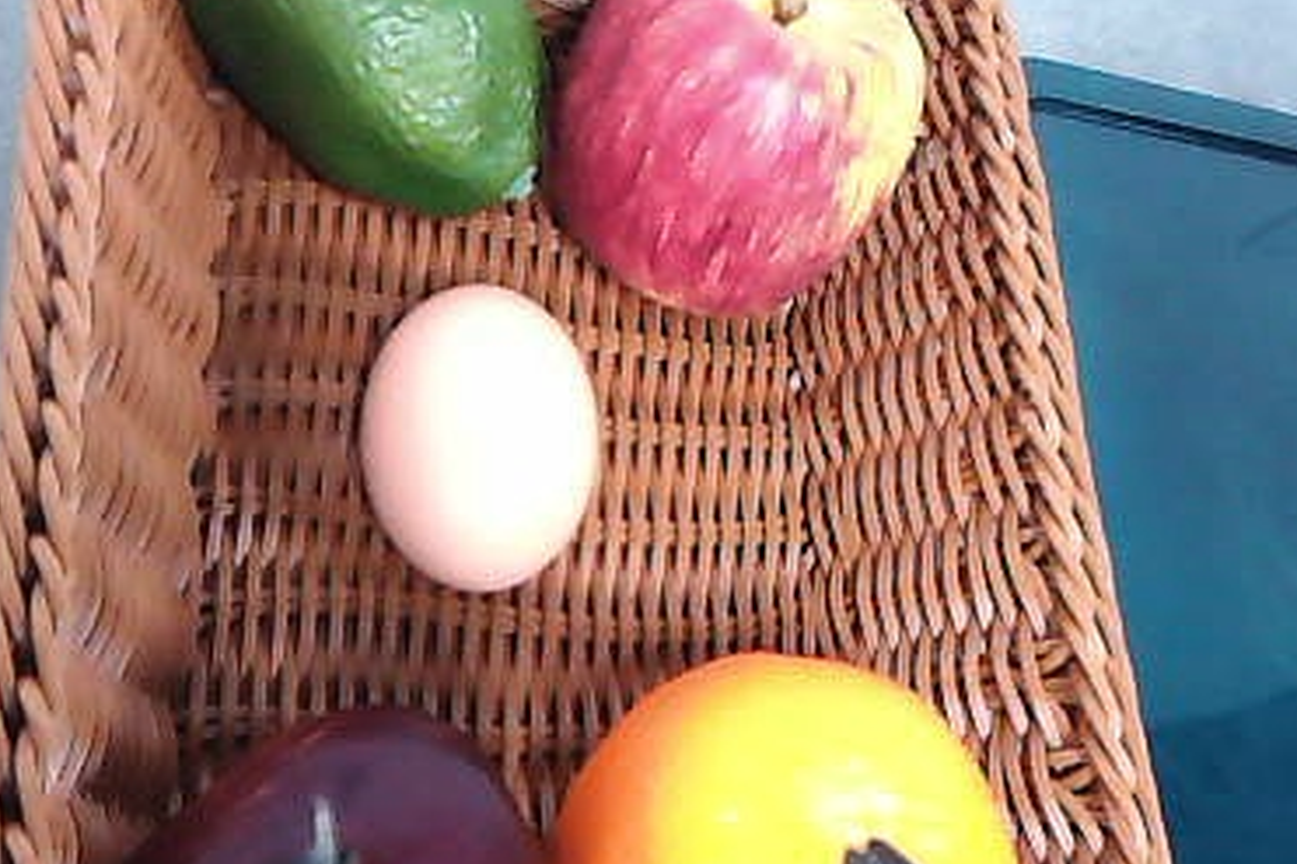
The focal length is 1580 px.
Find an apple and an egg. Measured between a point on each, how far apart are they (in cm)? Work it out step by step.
Apple: pixel (746, 85), depth ≈ 29.0 cm
Egg: pixel (480, 418), depth ≈ 28.0 cm
Difference across the image ≈ 7.8 cm
Depth difference = 29.0 - 28.0 = 1.0 cm
Total distance = √(difference across the image² + depth difference²) = √(7.8² + 1.0²) = 7.9 cm
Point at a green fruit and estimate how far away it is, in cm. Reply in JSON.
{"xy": [354, 8], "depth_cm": 29.0}
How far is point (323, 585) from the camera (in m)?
0.30
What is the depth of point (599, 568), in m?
0.33
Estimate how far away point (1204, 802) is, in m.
0.36
